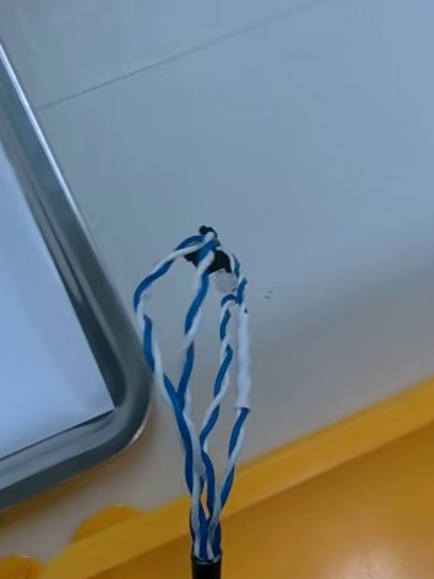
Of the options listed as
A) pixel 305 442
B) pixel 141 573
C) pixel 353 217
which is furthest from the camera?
pixel 353 217

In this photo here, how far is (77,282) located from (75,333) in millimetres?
27

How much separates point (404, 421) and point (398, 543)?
0.344 feet

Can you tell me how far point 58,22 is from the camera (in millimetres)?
320

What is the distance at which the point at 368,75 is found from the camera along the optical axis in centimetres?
33.8

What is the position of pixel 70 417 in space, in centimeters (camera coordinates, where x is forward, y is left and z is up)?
(29.8, 7.8, -6.8)

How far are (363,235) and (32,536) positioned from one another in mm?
247

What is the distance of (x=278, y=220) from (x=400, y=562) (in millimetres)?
206

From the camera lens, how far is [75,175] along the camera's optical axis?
0.314 meters

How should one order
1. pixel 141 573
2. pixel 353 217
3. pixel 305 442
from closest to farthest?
pixel 305 442, pixel 141 573, pixel 353 217

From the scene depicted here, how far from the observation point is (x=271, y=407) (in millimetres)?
315

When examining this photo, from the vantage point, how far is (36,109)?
0.315 metres

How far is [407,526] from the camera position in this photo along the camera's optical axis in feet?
1.030

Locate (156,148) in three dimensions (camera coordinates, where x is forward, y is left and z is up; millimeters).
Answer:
(320, 33, 76)

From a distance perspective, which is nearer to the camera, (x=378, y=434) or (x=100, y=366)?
(x=378, y=434)

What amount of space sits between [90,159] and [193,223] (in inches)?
2.54

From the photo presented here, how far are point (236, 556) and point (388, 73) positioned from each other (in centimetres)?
28.6

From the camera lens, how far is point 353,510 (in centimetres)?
31.2

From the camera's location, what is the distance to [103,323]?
0.969 ft

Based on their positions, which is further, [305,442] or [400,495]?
[400,495]

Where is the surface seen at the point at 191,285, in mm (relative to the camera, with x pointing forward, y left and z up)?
(317, 14, 1)

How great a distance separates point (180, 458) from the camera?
0.307 metres

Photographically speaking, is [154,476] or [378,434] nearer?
[378,434]
